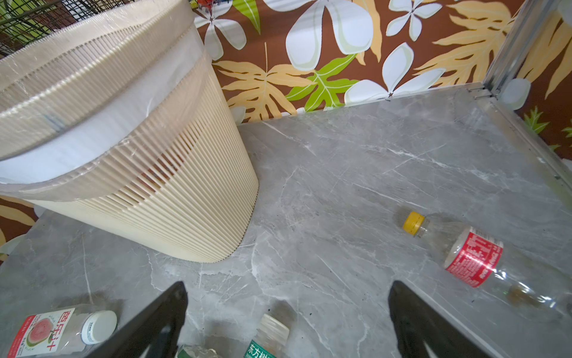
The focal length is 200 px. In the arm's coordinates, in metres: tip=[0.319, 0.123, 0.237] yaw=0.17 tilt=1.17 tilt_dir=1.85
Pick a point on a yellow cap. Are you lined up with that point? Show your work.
Yellow cap: at (414, 221)
Going straight down, the gripper lands at: (328, 335)
Offset right in the picture ≈ 0.137 m
Offset up in the picture ≈ 0.116 m
Picture right, in the arm's axes = (cos(yaw), sin(yaw)) = (cos(0.17), sin(0.17)) = (0.986, 0.169)
Picture up, in the arm's axes = (-sin(yaw), cos(yaw)) = (-0.169, 0.986)
Move = offset right × picture right + offset up × picture up = 0.137 × (0.986, 0.169) + 0.116 × (-0.169, 0.986) = (0.115, 0.138) m
Target = tip + move = (0.319, 0.123) + (0.115, 0.138) = (0.434, 0.261) m
Length of the move = √(0.115² + 0.138²) = 0.180 m
Lined up (within 0.02 m)? 0.180 ≥ 0.02, so no
